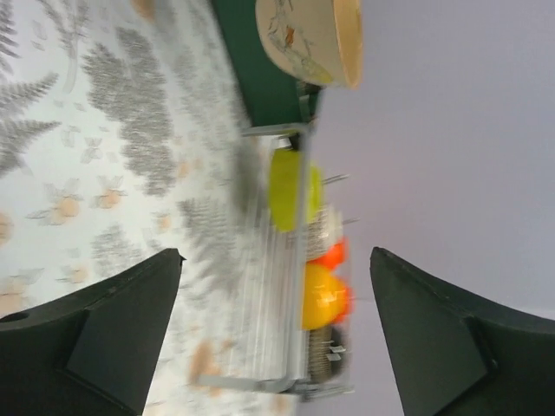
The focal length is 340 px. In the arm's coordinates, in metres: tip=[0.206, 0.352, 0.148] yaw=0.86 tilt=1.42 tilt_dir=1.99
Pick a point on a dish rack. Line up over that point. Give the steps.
Dish rack: pixel (270, 341)
Spot straight below the gripper: (59, 262)
Error right in the picture ≈ 0.391 m
Error up in the picture ≈ -0.094 m
Picture right, in the arm's axes = (cos(yaw), sin(yaw)) = (cos(0.86), sin(0.86)) = (0.652, 0.758)
Picture up, in the arm's axes = (-sin(yaw), cos(yaw)) = (-0.758, 0.652)
Move = error right * picture right + error up * picture up = 0.391 * (0.652, 0.758) + (-0.094) * (-0.758, 0.652) = (0.326, 0.235) m
Goal = tip + move = (0.206, 0.352) + (0.326, 0.235) = (0.532, 0.587) m
Distance to move = sqrt(0.326^2 + 0.235^2) = 0.402 m
Lined up to begin with (within 0.02 m)? 0.402 >= 0.02, so no
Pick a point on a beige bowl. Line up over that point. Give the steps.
Beige bowl: pixel (310, 38)
Spot straight below the gripper: (59, 262)
Error right in the picture ≈ 0.042 m
Error up in the picture ≈ 0.143 m
Picture right, in the arm's axes = (cos(yaw), sin(yaw)) = (cos(0.86), sin(0.86)) = (0.652, 0.758)
Picture up, in the arm's axes = (-sin(yaw), cos(yaw)) = (-0.758, 0.652)
Move = error right * picture right + error up * picture up = 0.042 * (0.652, 0.758) + 0.143 * (-0.758, 0.652) = (-0.081, 0.125) m
Goal = tip + move = (0.206, 0.352) + (-0.081, 0.125) = (0.125, 0.477) m
Distance to move = sqrt((-0.081)^2 + 0.125^2) = 0.149 m
Lined up to begin with (within 0.02 m)? 0.149 >= 0.02, so no
